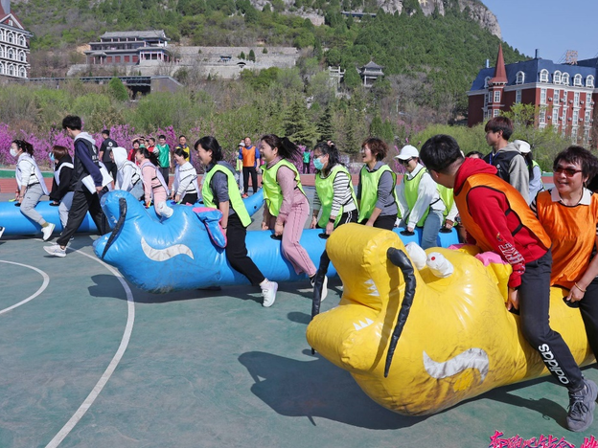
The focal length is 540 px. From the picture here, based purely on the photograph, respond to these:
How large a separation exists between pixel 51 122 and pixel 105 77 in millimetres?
43249

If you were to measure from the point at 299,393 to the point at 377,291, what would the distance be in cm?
131

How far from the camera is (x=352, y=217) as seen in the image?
22.1ft

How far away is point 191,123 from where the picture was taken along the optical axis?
1494 inches

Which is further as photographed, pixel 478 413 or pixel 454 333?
pixel 478 413

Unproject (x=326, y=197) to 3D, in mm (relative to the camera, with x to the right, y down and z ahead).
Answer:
(334, -325, 6580)

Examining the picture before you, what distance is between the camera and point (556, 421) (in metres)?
3.44

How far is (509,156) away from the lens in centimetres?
500

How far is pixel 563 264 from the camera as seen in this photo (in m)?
3.50

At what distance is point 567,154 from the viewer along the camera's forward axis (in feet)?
10.7

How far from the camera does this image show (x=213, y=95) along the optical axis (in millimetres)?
60632

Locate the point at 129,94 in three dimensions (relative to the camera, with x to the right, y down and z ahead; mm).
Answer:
(-21542, -16535, 67299)

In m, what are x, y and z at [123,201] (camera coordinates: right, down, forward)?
(-1.72, -0.22, 5.21)

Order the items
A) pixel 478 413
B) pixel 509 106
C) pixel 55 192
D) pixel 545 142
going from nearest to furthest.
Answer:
pixel 478 413 < pixel 55 192 < pixel 545 142 < pixel 509 106

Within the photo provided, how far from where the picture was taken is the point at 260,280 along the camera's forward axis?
19.0ft

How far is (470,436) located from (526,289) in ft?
3.07

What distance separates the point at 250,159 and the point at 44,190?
23.2 ft

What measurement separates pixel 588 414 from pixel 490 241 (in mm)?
1207

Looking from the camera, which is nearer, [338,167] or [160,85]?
[338,167]

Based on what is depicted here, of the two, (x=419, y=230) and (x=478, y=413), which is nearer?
(x=478, y=413)

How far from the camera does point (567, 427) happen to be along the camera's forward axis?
11.0ft

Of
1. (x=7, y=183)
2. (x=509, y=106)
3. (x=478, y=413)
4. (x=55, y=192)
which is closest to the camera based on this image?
(x=478, y=413)

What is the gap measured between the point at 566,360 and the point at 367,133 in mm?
45720
